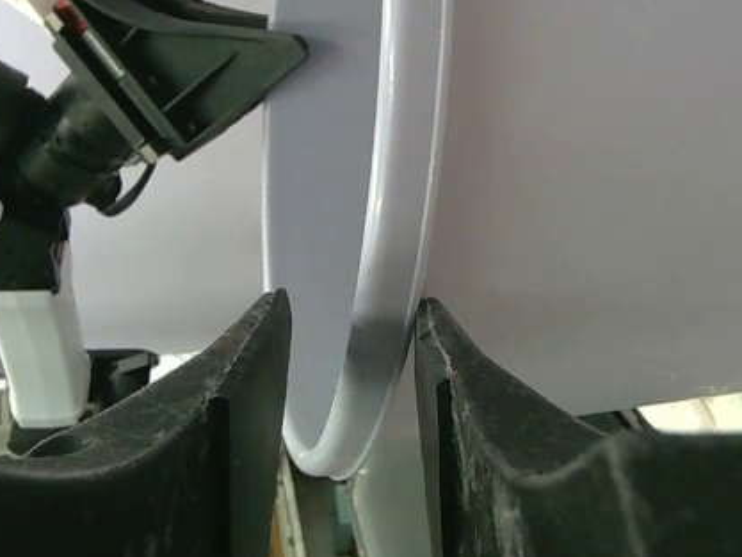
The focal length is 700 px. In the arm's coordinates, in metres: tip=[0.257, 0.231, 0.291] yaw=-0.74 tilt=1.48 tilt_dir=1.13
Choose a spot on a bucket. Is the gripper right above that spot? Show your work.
Bucket: pixel (611, 109)
Where the gripper would land: (499, 318)
Error right in the picture ~ 0.030 m
Error up in the picture ~ 0.040 m
Picture right, in the arm's axes = (cos(yaw), sin(yaw)) = (cos(-0.74), sin(-0.74)) = (0.738, -0.674)
Picture up, in the arm's axes = (-sin(yaw), cos(yaw)) = (0.674, 0.738)
Move = error right * picture right + error up * picture up = 0.030 * (0.738, -0.674) + 0.040 * (0.674, 0.738) = (0.049, 0.009) m
New position = tip + move = (0.257, 0.231) + (0.049, 0.009) = (0.306, 0.240) m
Distance to move = sqrt(0.049**2 + 0.009**2) = 0.050 m
Lined up (within 0.02 m)? 0.050 >= 0.02, so no
